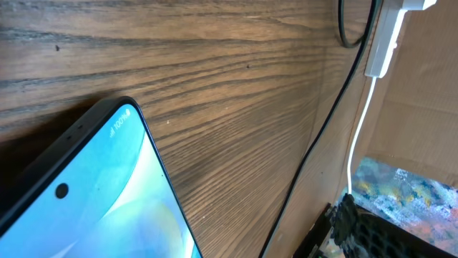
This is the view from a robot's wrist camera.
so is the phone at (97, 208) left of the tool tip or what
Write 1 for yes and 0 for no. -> 1
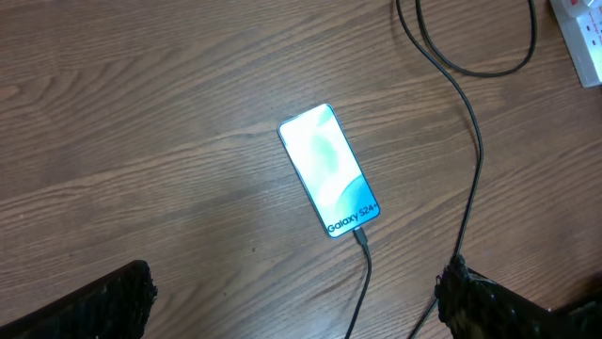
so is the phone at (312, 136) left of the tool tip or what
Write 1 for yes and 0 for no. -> 0
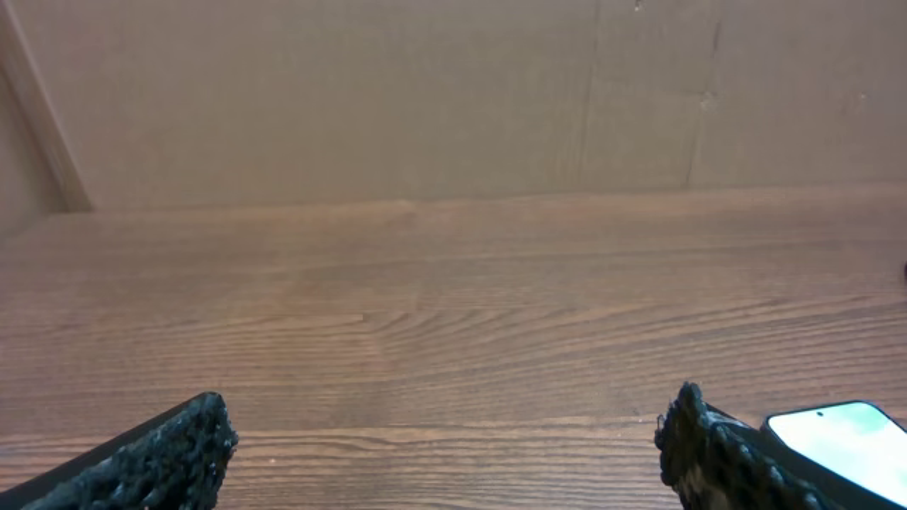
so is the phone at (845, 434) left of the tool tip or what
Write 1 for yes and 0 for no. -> 0
